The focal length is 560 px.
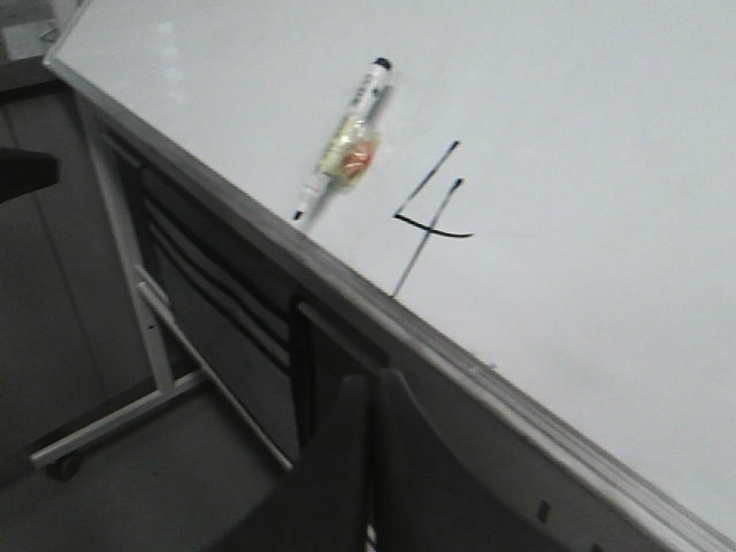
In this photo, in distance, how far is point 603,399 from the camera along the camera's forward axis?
27.2 cm

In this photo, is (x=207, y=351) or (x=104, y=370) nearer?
(x=207, y=351)

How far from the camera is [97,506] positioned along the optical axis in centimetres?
121.5

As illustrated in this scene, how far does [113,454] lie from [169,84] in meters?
1.036

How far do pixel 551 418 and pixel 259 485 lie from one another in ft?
3.633

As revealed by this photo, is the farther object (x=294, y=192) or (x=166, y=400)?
(x=166, y=400)

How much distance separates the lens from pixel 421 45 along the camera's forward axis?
413 mm

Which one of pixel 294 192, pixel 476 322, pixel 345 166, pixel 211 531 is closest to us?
pixel 476 322

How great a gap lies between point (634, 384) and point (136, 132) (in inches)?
21.03

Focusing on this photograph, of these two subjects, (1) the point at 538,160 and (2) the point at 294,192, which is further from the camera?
(2) the point at 294,192

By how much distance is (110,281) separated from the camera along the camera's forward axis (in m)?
1.134

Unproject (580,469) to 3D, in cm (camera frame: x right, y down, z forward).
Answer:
(9.6, 9.5, 26.3)

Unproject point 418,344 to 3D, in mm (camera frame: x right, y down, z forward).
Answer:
(27, 47, 330)

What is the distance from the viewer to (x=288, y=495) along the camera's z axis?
0.072 metres

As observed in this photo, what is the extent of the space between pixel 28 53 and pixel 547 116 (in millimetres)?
856

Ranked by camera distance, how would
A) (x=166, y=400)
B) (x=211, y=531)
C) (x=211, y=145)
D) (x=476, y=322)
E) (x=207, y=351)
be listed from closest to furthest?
1. (x=476, y=322)
2. (x=211, y=145)
3. (x=207, y=351)
4. (x=211, y=531)
5. (x=166, y=400)

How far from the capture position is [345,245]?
1.292 feet

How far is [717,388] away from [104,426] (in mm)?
1332

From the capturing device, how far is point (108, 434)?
134.7cm

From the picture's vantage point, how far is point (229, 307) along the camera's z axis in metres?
0.709

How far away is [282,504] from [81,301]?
1.191 meters

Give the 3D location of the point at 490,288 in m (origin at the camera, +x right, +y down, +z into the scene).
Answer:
(0.068, 0.014, 0.323)

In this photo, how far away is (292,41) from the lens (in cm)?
50.2
